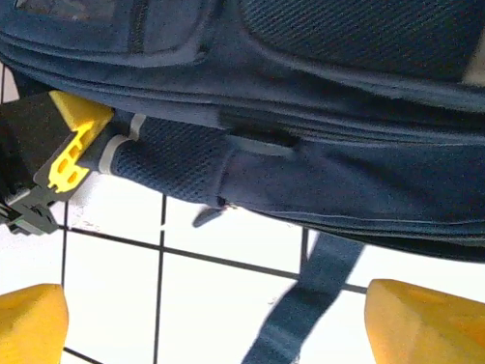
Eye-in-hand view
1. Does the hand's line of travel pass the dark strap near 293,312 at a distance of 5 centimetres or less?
No.
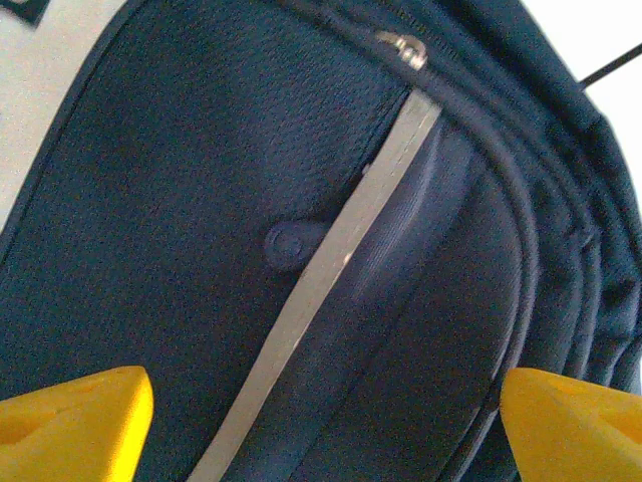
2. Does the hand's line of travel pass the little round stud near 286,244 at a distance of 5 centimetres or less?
Yes.
